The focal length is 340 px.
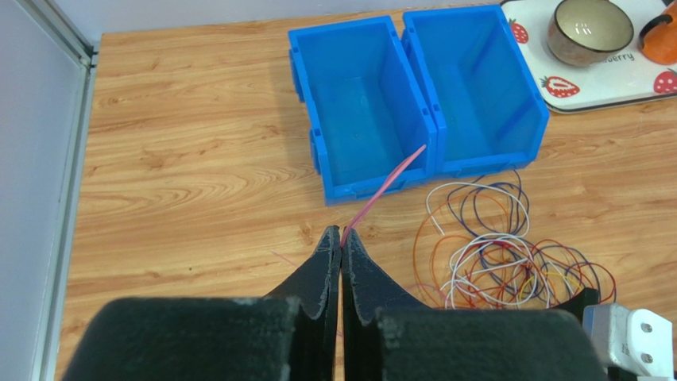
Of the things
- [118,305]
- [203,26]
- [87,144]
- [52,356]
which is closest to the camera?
[118,305]

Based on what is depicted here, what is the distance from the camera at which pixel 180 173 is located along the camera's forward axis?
0.514m

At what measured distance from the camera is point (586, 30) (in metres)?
0.600

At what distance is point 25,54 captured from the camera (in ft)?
1.674

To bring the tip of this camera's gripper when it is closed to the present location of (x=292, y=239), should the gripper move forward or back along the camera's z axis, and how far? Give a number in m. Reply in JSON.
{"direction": "forward", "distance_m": 0.334}

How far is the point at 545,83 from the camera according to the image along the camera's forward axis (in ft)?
1.957

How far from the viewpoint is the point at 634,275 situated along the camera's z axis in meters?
0.481

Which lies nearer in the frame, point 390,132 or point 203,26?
point 390,132

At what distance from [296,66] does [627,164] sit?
21.36 inches

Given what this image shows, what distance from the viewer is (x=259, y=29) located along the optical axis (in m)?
0.625

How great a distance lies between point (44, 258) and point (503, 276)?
0.645 meters

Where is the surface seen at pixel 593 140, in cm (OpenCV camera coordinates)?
(41.4, -8.8, 56.2)

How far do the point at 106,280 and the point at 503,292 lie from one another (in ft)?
1.754

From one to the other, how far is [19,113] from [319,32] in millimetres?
444

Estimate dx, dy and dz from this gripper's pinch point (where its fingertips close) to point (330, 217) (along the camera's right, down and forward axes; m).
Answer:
(-0.019, 0.016, 0.348)

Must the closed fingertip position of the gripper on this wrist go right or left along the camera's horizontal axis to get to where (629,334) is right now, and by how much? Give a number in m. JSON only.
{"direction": "right", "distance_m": 0.186}

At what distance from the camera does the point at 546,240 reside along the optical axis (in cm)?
49.6

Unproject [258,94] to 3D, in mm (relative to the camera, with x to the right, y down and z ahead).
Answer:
(-143, -165, 571)

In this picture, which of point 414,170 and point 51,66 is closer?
point 414,170

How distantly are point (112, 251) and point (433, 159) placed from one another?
454 millimetres

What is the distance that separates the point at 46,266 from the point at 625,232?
839mm

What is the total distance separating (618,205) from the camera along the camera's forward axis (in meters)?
0.521

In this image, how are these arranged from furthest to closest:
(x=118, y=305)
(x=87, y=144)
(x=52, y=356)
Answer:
1. (x=87, y=144)
2. (x=52, y=356)
3. (x=118, y=305)

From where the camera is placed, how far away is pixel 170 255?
1.535ft

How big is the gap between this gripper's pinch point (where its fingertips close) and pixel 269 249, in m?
0.347

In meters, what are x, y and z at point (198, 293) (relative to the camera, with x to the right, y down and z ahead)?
(-0.193, 0.132, 0.451)

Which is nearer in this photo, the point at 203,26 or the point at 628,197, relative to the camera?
the point at 628,197
